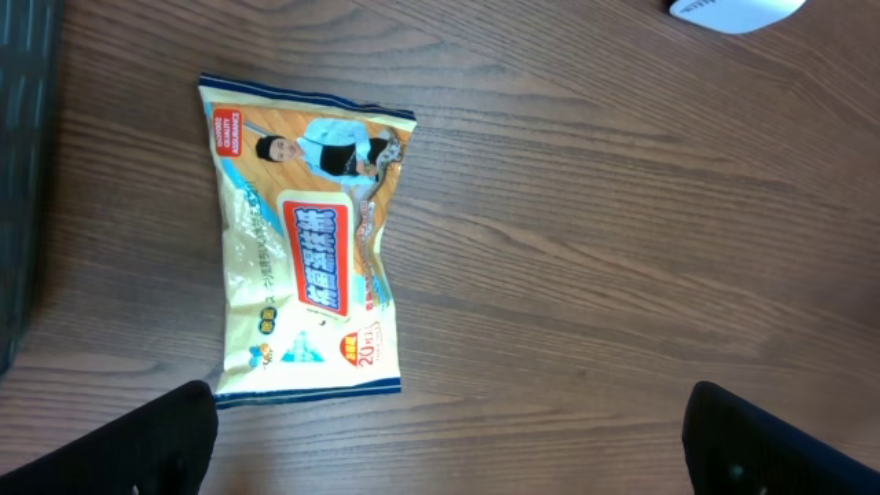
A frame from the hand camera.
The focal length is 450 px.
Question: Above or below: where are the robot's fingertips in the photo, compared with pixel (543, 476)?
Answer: The robot's fingertips appear above pixel (543, 476) in the photo.

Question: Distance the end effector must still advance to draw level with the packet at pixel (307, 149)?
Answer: Looks like 8.1 inches.

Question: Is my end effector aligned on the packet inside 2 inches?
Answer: no

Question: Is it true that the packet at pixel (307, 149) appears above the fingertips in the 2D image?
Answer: Yes.

